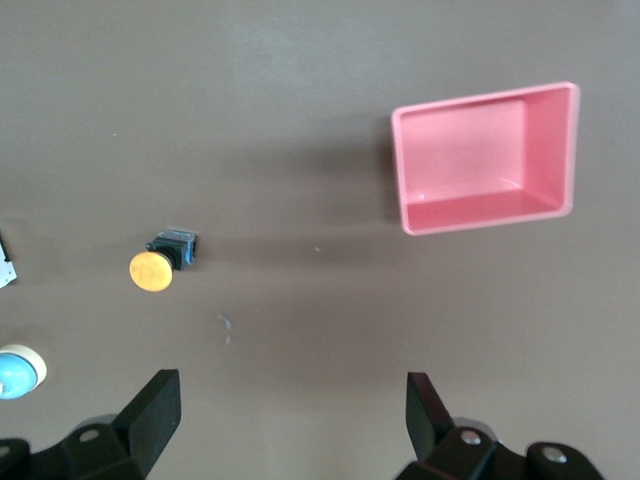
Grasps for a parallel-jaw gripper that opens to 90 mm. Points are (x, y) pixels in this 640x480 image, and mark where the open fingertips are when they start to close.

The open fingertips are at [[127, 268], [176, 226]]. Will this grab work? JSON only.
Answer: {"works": true}

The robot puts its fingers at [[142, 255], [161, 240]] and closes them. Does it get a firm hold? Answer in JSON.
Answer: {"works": false, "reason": "too_narrow"}

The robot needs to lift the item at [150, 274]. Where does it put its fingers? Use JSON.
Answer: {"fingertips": [[140, 239], [185, 282]]}

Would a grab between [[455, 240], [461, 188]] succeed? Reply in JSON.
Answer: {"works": true}

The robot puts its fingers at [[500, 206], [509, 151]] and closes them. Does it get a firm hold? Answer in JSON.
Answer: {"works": false, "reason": "too_narrow"}

